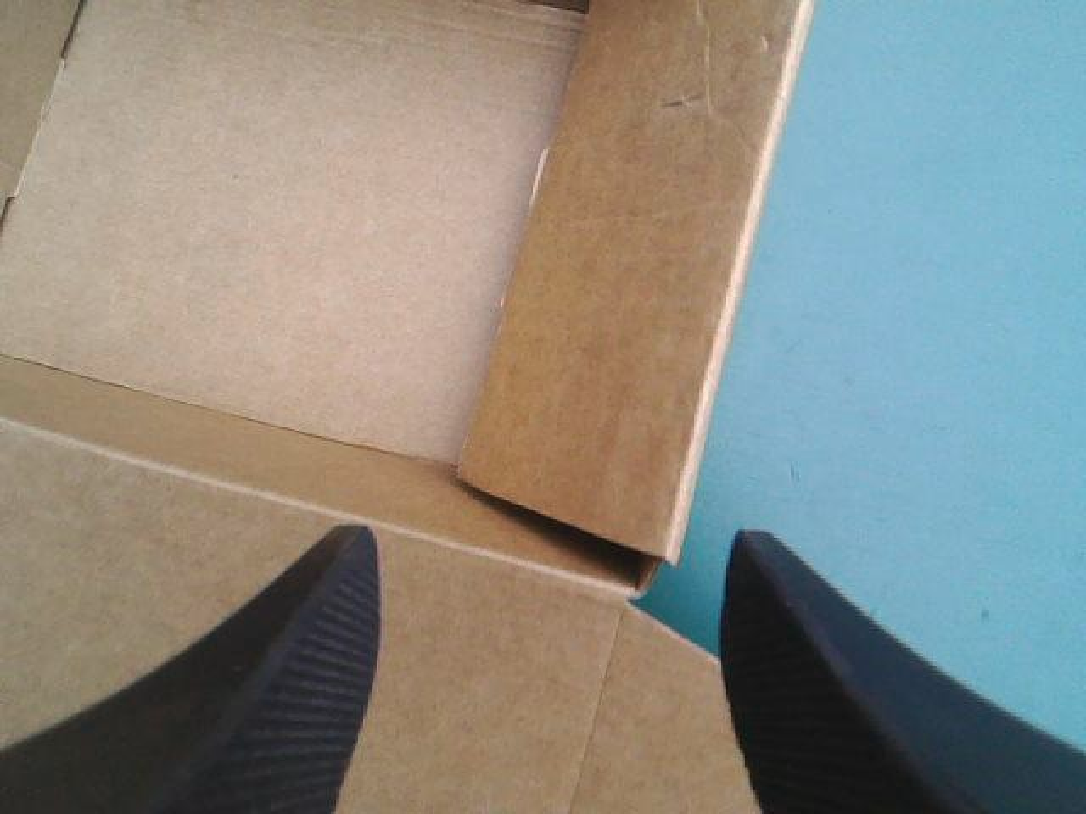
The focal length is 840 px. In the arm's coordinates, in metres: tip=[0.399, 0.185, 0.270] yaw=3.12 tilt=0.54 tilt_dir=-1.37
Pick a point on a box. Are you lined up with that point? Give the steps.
Box: pixel (274, 216)
Spot straight below the gripper: (588, 555)
Offset right in the image ≈ -0.127 m
Offset up in the image ≈ 0.118 m
Image right, in the arm's axes = (cos(yaw), sin(yaw)) = (cos(3.12), sin(3.12)) = (-1.000, 0.022)
Image up, in the arm's axes = (-sin(yaw), cos(yaw)) = (-0.022, -1.000)
Move = offset right × image right + offset up × image up = -0.127 × (-1.000, 0.022) + 0.118 × (-0.022, -1.000) = (0.124, -0.121) m
Target = tip + move = (0.399, 0.185) + (0.124, -0.121) = (0.523, 0.064) m
Length of the move = √(0.124² + (-0.121)²) = 0.173 m
Lined up (within 0.02 m)? 0.173 ≥ 0.02, so no
